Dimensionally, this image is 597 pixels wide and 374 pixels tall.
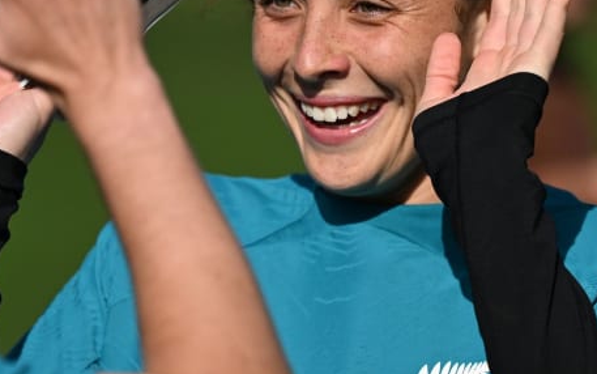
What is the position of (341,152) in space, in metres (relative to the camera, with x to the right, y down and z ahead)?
(0.08, -0.06, 5.97)

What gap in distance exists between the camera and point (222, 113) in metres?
36.4

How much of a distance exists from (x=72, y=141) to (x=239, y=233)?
93.0 feet

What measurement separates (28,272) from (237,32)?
3374cm

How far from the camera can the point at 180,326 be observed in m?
3.96

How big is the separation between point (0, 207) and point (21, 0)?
1810mm

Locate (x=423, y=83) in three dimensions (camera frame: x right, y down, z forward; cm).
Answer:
(23, -19, 601)

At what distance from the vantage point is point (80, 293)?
5958mm

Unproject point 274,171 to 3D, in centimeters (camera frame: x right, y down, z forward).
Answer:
(-20, -13, 2821)

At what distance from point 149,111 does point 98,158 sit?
0.09 m

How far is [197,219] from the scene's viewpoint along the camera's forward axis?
13.2 ft

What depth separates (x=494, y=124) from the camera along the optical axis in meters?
4.92

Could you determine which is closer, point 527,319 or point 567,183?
point 527,319

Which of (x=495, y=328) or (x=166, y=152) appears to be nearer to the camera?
(x=166, y=152)

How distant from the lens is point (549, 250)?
4.78 m

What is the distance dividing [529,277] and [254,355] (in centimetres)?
88

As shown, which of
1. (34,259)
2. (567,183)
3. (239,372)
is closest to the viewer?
(239,372)

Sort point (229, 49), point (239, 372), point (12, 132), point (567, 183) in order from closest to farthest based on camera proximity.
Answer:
1. point (239, 372)
2. point (12, 132)
3. point (567, 183)
4. point (229, 49)

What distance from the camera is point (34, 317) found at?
749 inches

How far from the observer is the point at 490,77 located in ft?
16.6

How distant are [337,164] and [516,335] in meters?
1.31

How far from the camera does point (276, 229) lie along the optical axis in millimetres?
6044

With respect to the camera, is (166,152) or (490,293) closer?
(166,152)
